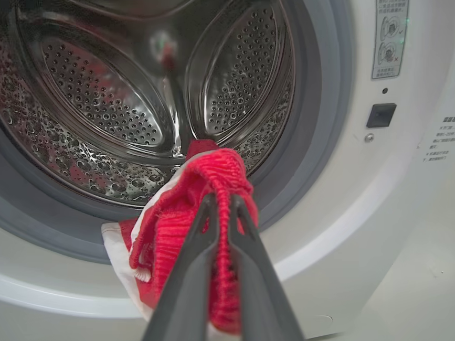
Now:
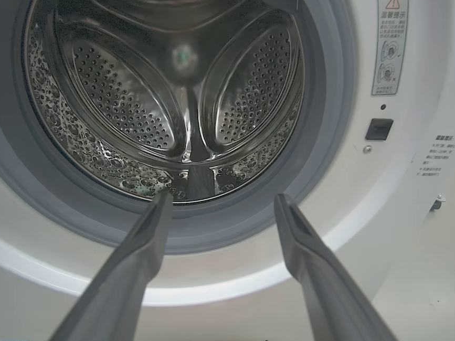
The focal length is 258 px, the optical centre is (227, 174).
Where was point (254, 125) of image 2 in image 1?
[245, 111]
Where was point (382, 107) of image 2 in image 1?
[384, 91]
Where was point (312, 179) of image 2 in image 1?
[311, 174]
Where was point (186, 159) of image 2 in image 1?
[177, 153]
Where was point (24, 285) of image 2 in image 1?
[18, 310]
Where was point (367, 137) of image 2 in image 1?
[368, 125]
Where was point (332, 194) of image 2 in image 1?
[334, 187]
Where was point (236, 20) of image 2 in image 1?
[215, 0]
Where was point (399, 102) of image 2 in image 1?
[402, 84]
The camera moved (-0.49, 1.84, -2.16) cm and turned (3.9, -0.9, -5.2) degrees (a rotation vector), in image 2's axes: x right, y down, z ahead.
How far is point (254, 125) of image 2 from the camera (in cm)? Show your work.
In image 1: (245, 111)
Lens distortion: small
With the camera's turn undone = (245, 111) rotated by (-3.9, 0.9, 5.2) degrees = (254, 131)
Parallax in y = 131 - 125 = 6 px, too small to triangulate
Estimated depth: about 61.2 cm
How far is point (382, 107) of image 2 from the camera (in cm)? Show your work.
In image 1: (384, 91)
Lens distortion: small
With the camera's turn undone = (384, 91) rotated by (-3.9, 0.9, 5.2) degrees = (393, 124)
Parallax in y = 124 - 107 = 17 px
Pixels from centre = 124 - 174 = -50 px
Depth = (focal length * move down - pixels from centre * move ahead) / parallax = (258 * 1.84 - (-50) * (-2.16)) / 17 = (474.72 - 108) / 17 = 366.72 / 17 = 21.6 cm
